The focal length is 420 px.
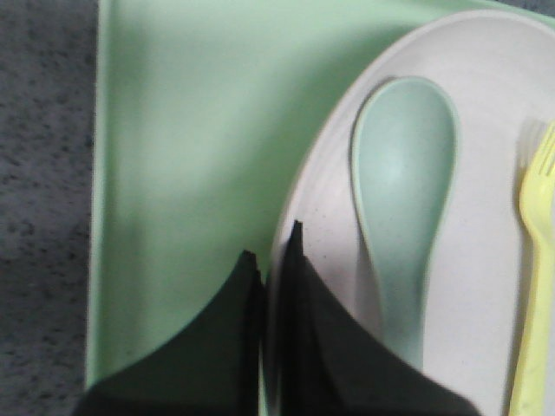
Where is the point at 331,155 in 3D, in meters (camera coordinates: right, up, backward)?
(0.020, 0.013, -0.162)

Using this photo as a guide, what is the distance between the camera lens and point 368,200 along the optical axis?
0.172m

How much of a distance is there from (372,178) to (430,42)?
5.7cm

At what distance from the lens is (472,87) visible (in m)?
0.191

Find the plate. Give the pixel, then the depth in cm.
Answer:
(495, 285), 20.6 cm

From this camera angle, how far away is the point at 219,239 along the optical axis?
15.8cm

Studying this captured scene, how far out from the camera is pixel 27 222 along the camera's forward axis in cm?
13.5

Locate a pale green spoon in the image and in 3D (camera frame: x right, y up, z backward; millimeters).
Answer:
(403,198), at (53, -4, -179)

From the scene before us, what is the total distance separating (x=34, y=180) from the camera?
136 millimetres

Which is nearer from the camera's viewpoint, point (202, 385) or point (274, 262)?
point (202, 385)

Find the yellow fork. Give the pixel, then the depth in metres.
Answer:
(534, 285), 0.213 metres

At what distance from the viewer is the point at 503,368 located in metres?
0.207

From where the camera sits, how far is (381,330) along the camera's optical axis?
0.174 metres

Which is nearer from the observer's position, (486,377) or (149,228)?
(149,228)

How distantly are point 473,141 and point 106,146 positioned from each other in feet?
0.519

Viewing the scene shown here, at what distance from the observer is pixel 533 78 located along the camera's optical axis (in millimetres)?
195

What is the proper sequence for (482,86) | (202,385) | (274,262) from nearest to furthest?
(202,385) → (274,262) → (482,86)

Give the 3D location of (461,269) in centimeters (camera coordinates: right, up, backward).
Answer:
(8.4, -3.7, -19.7)

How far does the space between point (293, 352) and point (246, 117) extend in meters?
0.097

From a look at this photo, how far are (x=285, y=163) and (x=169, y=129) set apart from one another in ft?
0.156
